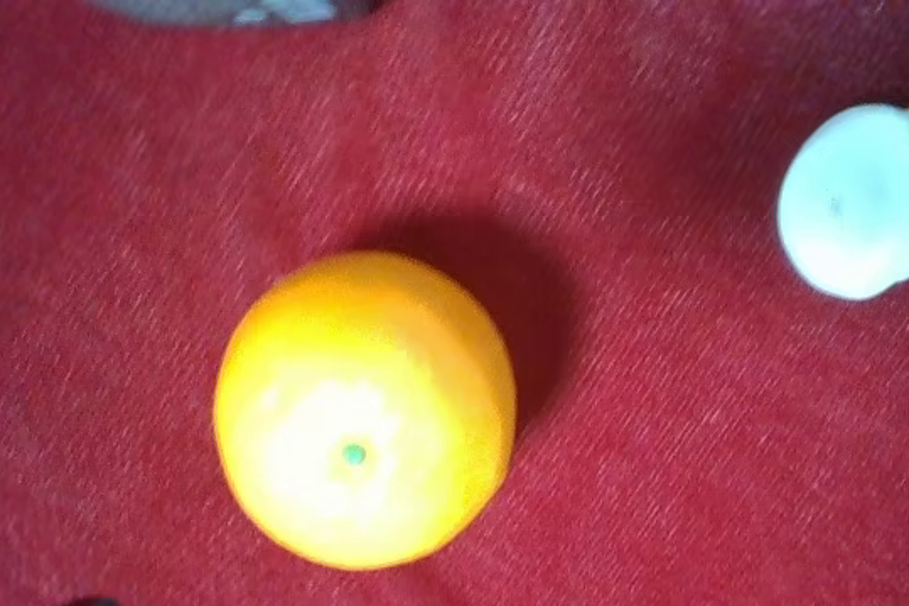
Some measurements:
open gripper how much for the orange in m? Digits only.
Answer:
0.073
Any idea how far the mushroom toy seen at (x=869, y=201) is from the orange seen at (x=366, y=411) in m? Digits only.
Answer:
0.138
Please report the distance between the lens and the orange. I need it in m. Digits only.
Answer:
0.233
